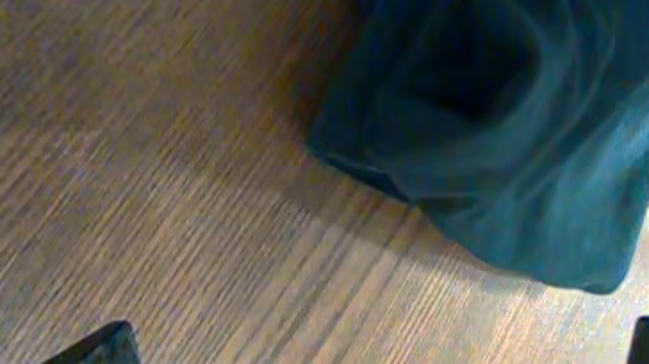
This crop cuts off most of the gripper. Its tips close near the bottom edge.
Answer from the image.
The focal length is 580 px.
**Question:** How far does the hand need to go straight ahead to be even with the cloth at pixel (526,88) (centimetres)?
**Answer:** 5.9

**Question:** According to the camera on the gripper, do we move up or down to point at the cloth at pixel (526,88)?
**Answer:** up

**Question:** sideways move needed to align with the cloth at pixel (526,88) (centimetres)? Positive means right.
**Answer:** 3.3

